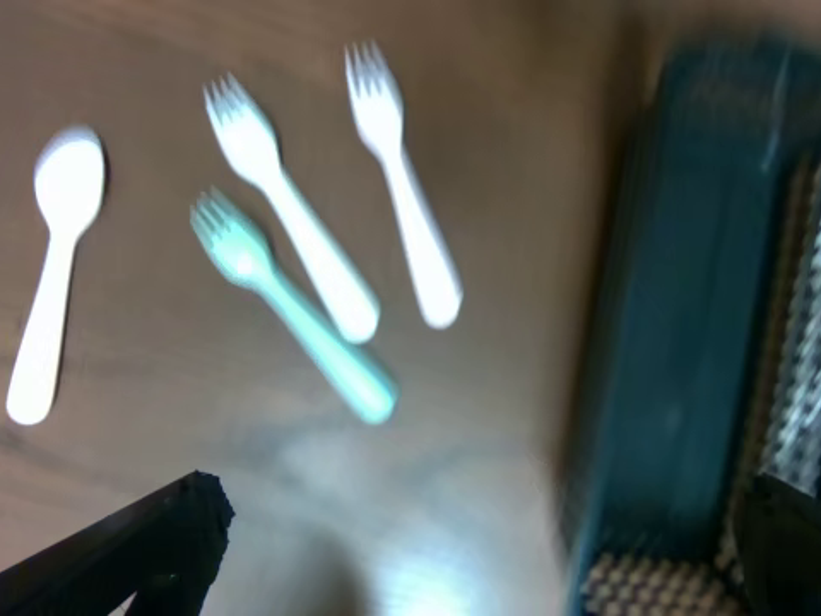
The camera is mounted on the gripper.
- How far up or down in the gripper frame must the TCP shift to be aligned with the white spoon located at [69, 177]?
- up 0.5 cm
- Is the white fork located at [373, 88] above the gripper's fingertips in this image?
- yes
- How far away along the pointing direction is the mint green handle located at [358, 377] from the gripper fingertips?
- 20.2 cm
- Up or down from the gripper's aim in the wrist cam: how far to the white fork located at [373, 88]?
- up 4.6 cm
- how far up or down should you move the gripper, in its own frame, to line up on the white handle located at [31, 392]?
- down 10.4 cm
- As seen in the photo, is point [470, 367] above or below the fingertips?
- above
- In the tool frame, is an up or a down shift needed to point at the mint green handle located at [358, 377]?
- down
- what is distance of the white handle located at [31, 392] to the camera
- 30.6 cm
